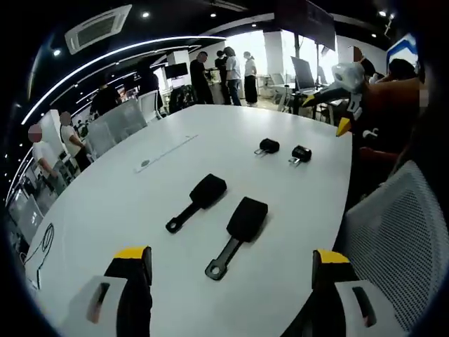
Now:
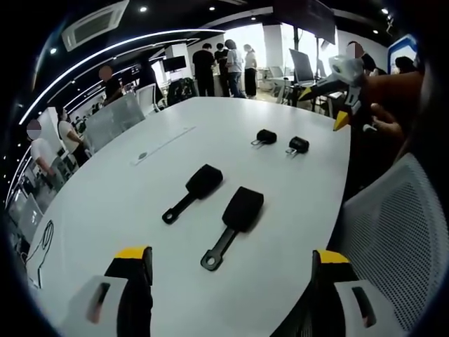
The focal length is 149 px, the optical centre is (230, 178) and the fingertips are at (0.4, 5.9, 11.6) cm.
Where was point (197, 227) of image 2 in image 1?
[201, 236]
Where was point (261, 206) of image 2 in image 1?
[265, 216]
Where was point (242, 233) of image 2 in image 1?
[246, 243]
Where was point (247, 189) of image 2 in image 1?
[251, 200]
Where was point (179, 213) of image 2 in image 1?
[183, 223]
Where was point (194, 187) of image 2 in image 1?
[198, 197]
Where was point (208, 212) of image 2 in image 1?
[212, 222]
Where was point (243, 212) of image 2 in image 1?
[247, 222]
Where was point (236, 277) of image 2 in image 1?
[241, 286]
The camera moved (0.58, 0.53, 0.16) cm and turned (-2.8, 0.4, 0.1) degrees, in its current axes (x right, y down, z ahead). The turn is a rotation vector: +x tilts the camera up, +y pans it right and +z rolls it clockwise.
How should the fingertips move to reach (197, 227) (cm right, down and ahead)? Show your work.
Match in image 1: (201, 236)
Lens distortion: small
With the camera's turn undone = (201, 236) rotated by (2.8, -0.4, -0.1) degrees = (201, 228)
Disparity in x = 201 − 197 = 4 px, too small to triangulate
Estimated depth ≈ 25.8 cm
Right of the camera ≈ -6.1 cm
Down from the camera ≈ 8.9 cm
From the fingertips = (right, down, depth) − fingertips = (-6.1, 8.9, 25.8) − (0.4, 5.9, 11.6) = (-6.5, 3.0, 14.2) cm
If I closed now, would that point be between the fingertips? no
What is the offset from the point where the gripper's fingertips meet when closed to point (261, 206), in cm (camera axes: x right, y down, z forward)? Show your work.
Match in image 1: (265, 216)
Lens distortion: small
With the camera's turn undone = (265, 216) rotated by (2.8, -0.4, -0.1) degrees = (264, 208)
Disparity in x = 264 − 261 = 3 px, too small to triangulate
Estimated depth ≈ 25.7 cm
Right of the camera ≈ 5.4 cm
Down from the camera ≈ 5.0 cm
From the fingertips = (right, down, depth) − fingertips = (5.4, 5.0, 25.7) − (0.4, 5.9, 11.6) = (5.0, -0.9, 14.1) cm
If I closed now, would that point be between the fingertips? no
